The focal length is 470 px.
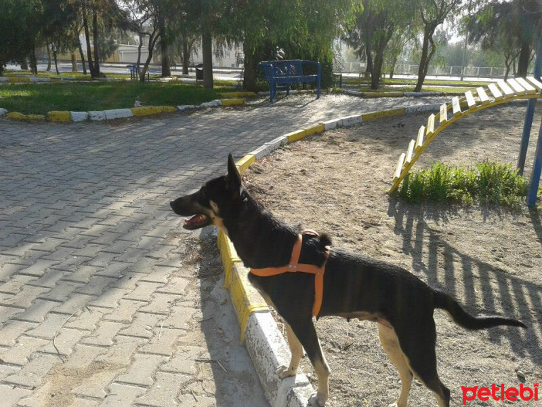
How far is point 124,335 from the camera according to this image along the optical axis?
3.60 meters

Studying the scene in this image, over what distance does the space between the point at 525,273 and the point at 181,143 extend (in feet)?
23.6

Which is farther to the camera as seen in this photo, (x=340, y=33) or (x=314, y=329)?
(x=340, y=33)

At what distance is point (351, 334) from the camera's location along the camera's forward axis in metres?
3.55

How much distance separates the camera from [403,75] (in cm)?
6378

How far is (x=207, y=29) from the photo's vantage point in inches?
611

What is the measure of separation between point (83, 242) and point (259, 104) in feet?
37.4

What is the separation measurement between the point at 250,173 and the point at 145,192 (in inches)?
65.4

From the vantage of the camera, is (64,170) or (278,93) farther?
(278,93)

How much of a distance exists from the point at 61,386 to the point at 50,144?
25.0 ft

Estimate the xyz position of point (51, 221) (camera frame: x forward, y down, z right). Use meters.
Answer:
(5.70, 0.22, -2.63)

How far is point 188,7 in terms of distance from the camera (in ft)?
51.1

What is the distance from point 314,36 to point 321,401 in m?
16.3

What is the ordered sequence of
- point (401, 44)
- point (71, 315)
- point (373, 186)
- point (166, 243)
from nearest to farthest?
point (71, 315), point (166, 243), point (373, 186), point (401, 44)

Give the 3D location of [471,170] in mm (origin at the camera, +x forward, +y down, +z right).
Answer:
(7336, -508, 3107)

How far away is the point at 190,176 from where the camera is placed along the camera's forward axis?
24.8 ft

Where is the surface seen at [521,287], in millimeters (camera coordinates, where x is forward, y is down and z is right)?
(4242, 754, 2239)

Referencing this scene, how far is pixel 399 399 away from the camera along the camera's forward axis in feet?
9.15

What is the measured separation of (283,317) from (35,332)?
203cm

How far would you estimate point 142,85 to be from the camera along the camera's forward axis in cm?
1836

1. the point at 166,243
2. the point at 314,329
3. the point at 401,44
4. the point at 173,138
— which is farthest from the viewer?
the point at 401,44

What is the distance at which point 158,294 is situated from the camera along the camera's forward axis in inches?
165

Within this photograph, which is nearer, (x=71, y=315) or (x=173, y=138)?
(x=71, y=315)
